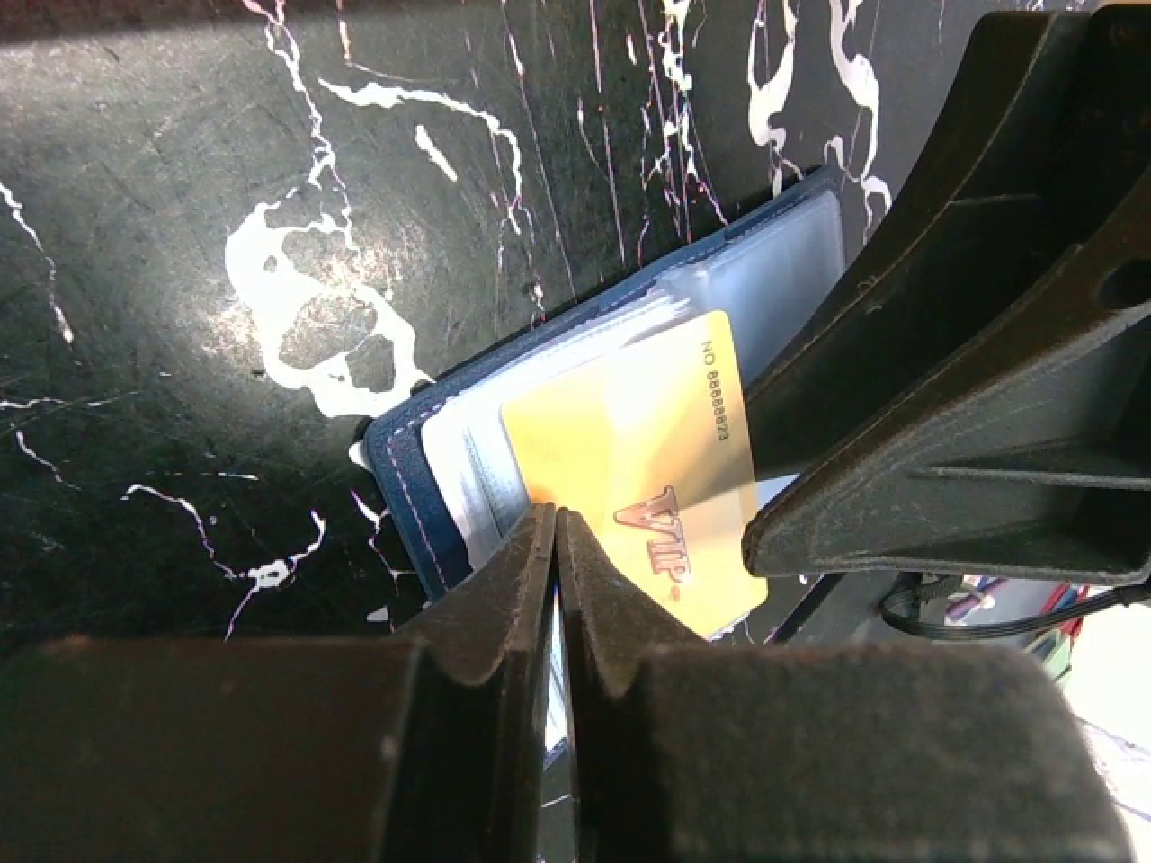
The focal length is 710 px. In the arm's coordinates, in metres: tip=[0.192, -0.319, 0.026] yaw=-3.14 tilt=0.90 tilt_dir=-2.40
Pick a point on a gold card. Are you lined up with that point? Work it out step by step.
Gold card: at (633, 441)
Going straight down, the gripper lands at: (553, 523)
Error right in the picture ≈ 0.019 m
Error up in the picture ≈ 0.015 m
Picture right, in the arm's axes = (cos(yaw), sin(yaw)) = (cos(-3.14), sin(-3.14)) = (-1.000, -0.002)
Picture up, in the arm's axes = (-sin(yaw), cos(yaw)) = (0.002, -1.000)
Move = error right × picture right + error up × picture up = 0.019 × (-1.000, -0.002) + 0.015 × (0.002, -1.000) = (-0.019, -0.015) m
New position = tip + move = (0.192, -0.319) + (-0.019, -0.015) = (0.173, -0.334) m
Distance to move = √((-0.019)² + (-0.015)²) = 0.024 m
Lined up (within 0.02 m)? 0.024 ≥ 0.02, so no
